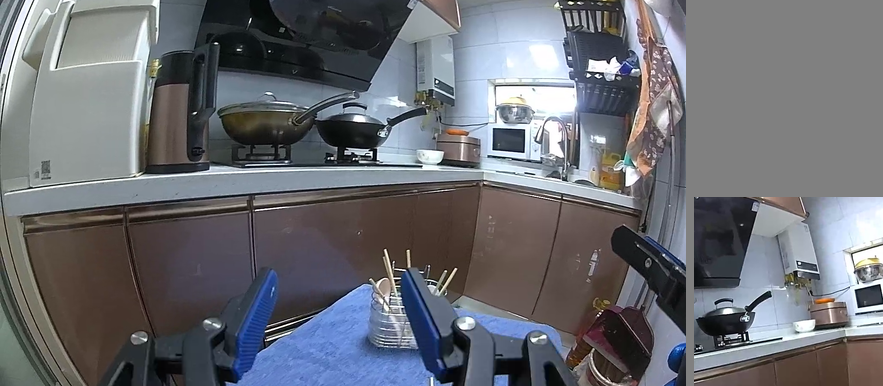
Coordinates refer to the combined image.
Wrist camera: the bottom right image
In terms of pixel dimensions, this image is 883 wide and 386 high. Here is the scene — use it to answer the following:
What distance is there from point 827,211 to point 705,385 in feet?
6.32

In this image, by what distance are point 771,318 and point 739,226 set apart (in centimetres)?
73.7

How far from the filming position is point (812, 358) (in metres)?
1.01

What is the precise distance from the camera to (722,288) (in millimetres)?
1389

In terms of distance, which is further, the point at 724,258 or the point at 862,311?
the point at 862,311

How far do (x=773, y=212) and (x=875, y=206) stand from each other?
938 mm

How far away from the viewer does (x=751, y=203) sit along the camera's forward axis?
1218 mm

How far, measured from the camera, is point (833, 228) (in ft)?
6.54

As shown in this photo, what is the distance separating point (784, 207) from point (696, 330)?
1000mm

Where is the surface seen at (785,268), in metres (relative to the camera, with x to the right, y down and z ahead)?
(-0.024, -0.191, 1.821)

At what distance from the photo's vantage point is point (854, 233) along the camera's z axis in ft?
6.06

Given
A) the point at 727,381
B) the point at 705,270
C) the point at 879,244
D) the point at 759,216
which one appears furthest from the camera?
the point at 879,244

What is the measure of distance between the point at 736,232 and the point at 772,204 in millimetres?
333

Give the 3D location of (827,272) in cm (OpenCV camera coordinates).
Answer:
(36.7, -18.6, 201.8)

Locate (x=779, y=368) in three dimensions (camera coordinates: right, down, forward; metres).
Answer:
(-0.033, 0.318, 0.848)

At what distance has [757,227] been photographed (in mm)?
1598

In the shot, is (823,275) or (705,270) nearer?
(705,270)

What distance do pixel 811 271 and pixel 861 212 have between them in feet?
2.44

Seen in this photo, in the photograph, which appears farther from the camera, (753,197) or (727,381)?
(753,197)

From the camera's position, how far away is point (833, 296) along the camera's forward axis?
6.444 feet

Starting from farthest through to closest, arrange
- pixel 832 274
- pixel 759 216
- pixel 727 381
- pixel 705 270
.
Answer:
pixel 832 274, pixel 759 216, pixel 705 270, pixel 727 381

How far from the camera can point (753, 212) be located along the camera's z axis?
4.115 ft
